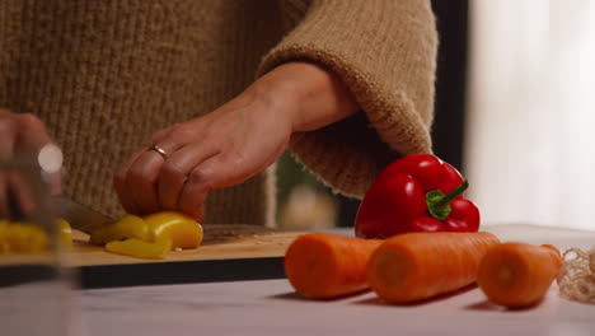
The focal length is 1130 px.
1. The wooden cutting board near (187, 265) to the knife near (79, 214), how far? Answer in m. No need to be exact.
They're about 0.20 meters apart.
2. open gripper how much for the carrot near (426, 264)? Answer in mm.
Close to 38 millimeters.
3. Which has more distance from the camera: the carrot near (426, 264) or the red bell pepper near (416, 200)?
The red bell pepper.
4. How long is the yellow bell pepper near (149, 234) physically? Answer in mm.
I'd put the yellow bell pepper near (149, 234) at 82 millimeters.
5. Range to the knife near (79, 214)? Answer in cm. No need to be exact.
The camera is 90 centimeters from the knife near (79, 214).
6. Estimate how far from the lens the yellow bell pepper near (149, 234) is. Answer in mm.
The depth is 817 millimeters.
